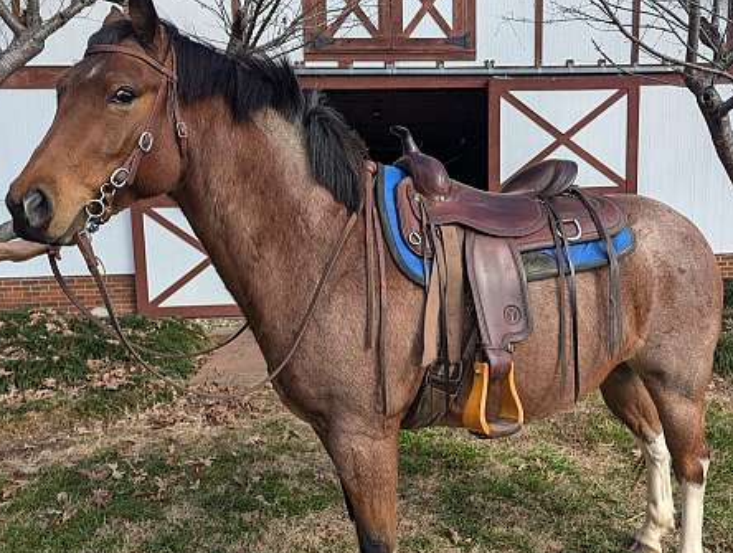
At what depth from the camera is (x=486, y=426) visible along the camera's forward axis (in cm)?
230

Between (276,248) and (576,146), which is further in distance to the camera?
(576,146)

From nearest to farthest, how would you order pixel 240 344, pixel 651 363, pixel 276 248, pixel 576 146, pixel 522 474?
pixel 276 248 < pixel 651 363 < pixel 522 474 < pixel 240 344 < pixel 576 146

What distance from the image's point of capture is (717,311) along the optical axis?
2653 millimetres

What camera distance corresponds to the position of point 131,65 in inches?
72.0

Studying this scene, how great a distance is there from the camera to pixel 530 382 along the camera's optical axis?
2.39 metres

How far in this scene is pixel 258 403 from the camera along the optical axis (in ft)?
17.9

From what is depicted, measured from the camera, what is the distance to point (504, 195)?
8.50 ft

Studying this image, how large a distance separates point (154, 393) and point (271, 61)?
13.5 ft

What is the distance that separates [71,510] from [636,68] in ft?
26.6

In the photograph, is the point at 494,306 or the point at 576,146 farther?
the point at 576,146

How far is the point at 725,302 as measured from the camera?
7.64 meters

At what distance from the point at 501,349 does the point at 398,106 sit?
8872 millimetres

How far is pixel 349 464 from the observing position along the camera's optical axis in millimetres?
2119

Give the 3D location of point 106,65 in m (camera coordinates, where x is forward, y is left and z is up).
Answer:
(1.82, 0.70, 0.57)

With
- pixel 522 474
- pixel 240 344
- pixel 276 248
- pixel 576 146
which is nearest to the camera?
pixel 276 248

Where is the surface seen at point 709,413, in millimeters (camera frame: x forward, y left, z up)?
(4828, -2595, -1037)

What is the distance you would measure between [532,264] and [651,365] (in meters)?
0.71

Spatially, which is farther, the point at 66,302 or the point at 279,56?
the point at 66,302

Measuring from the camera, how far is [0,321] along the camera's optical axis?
7.03m

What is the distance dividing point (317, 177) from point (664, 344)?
60.3 inches

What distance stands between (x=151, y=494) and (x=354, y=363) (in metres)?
2.31

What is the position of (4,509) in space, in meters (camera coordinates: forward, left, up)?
(3.69, 2.03, -1.31)
